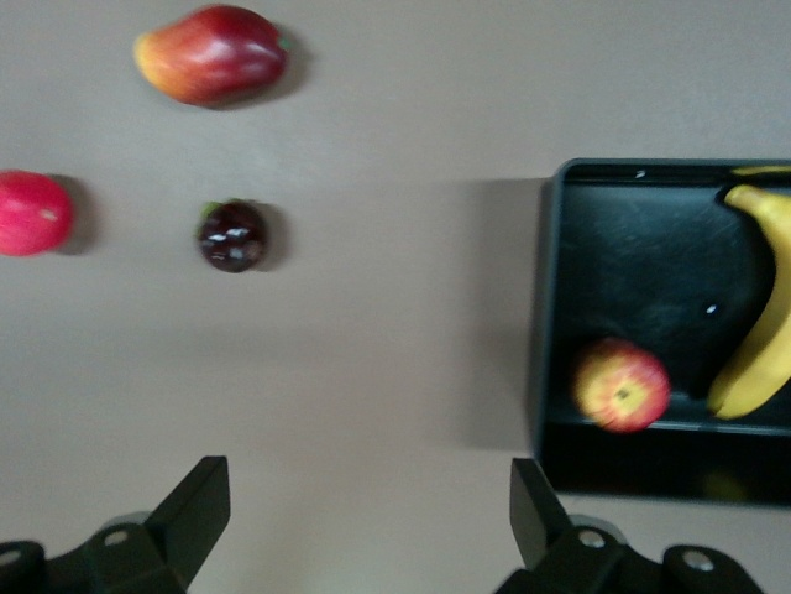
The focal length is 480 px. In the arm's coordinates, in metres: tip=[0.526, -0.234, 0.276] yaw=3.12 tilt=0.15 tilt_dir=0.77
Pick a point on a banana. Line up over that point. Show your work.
Banana: pixel (760, 334)
Going straight down, the gripper lands at: (420, 310)
Gap right in the image ≈ 0.277 m
Gap up in the image ≈ -0.013 m
Image right, in the arm's axes = (cos(yaw), sin(yaw)) = (cos(3.12), sin(3.12)) = (-1.000, 0.022)
Image up, in the arm's axes = (-sin(yaw), cos(yaw)) = (-0.022, -1.000)
Move = gap right × image right + gap up × image up = 0.277 × (-1.000, 0.022) + (-0.013) × (-0.022, -1.000) = (-0.277, 0.019) m
Goal = tip + move = (0.526, -0.234) + (-0.277, 0.019) = (0.249, -0.215) m
Length of the move = √((-0.277)² + 0.019²) = 0.278 m
Lined up before the move (within 0.02 m)? 0.278 ≥ 0.02, so no
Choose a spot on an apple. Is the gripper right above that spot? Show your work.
Apple: pixel (621, 389)
Going straight down, the gripper lands at: (420, 310)
Gap right in the image ≈ 0.158 m
Gap up in the image ≈ -0.047 m
Image right, in the arm's axes = (cos(yaw), sin(yaw)) = (cos(3.12), sin(3.12)) = (-1.000, 0.022)
Image up, in the arm's axes = (-sin(yaw), cos(yaw)) = (-0.022, -1.000)
Move = gap right × image right + gap up × image up = 0.158 × (-1.000, 0.022) + (-0.047) × (-0.022, -1.000) = (-0.157, 0.050) m
Goal = tip + move = (0.526, -0.234) + (-0.157, 0.050) = (0.369, -0.184) m
Length of the move = √((-0.157)² + 0.050²) = 0.165 m
Lined up (within 0.02 m)? 0.165 ≥ 0.02, so no
